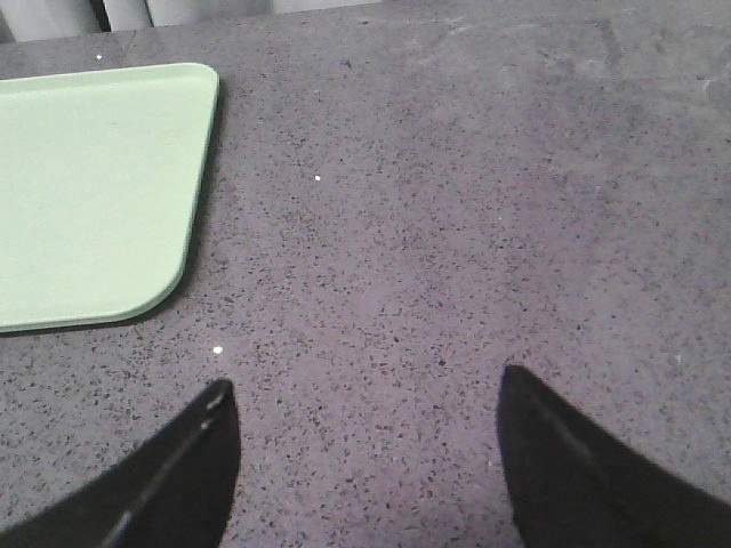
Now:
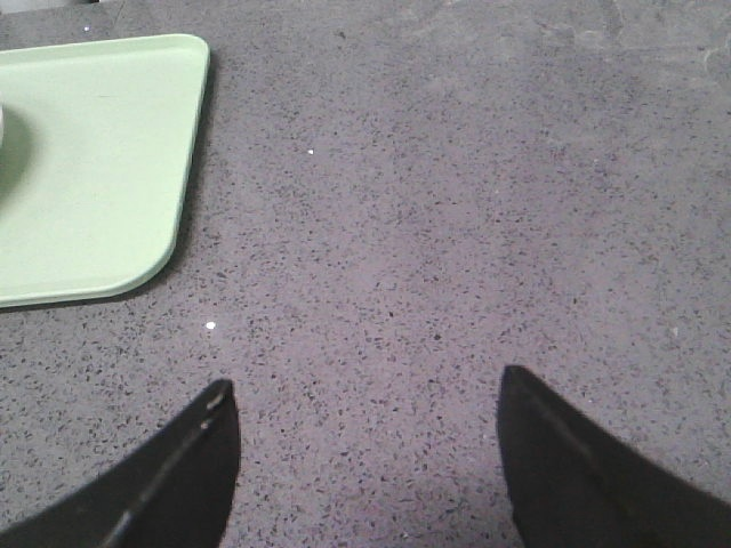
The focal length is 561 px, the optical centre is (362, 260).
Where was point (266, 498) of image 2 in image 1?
[272, 524]
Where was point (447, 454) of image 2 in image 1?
[452, 482]
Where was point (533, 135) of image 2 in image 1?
[536, 162]
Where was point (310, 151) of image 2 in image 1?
[316, 177]
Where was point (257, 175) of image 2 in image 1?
[264, 201]
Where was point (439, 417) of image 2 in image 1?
[444, 443]
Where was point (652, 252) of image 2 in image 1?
[655, 279]
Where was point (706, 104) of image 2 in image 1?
[706, 132]
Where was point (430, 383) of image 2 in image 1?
[434, 409]
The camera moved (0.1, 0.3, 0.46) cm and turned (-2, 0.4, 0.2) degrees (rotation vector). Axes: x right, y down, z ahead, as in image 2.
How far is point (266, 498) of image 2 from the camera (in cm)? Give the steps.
In image 1: (272, 524)
Lens distortion: small
Corrected for the turn = (272, 524) rotated by (2, -0.4, -0.2) degrees = (270, 501)
Parallax in x = 270 - 266 = 4 px, too small to triangulate
Depth ≈ 23.6 cm
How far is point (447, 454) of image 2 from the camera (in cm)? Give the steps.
In image 1: (452, 482)
Lens distortion: small
Corrected for the turn = (452, 482) rotated by (2, -0.4, -0.2) degrees = (448, 459)
Parallax in y = 459 - 454 = 5 px, too small to triangulate
Depth ≈ 24.2 cm
